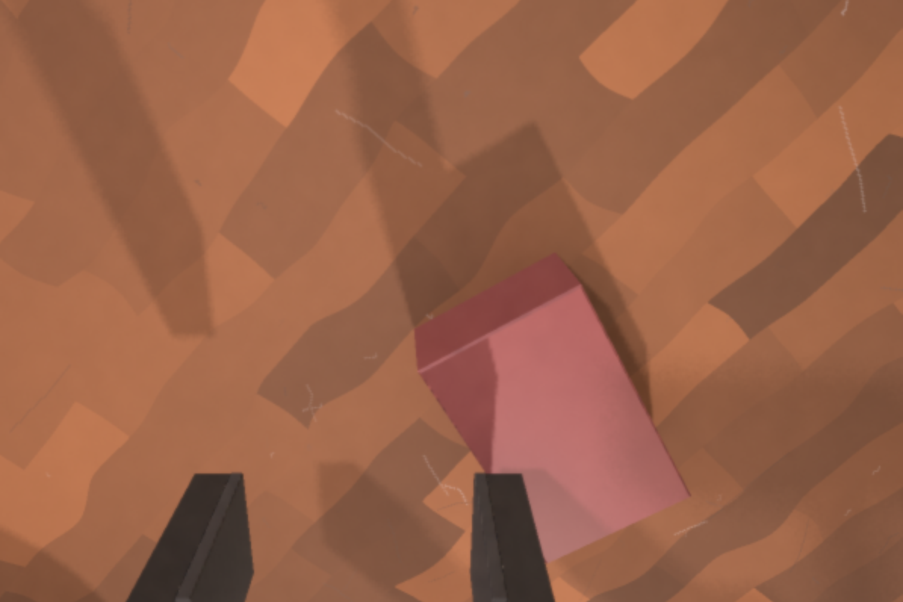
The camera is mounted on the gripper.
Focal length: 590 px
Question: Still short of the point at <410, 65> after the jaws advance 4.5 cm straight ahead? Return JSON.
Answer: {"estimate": false}

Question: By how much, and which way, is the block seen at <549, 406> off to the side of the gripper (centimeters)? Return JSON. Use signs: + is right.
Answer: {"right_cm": 3.6}

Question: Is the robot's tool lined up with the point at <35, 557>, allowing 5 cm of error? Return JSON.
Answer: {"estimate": false}

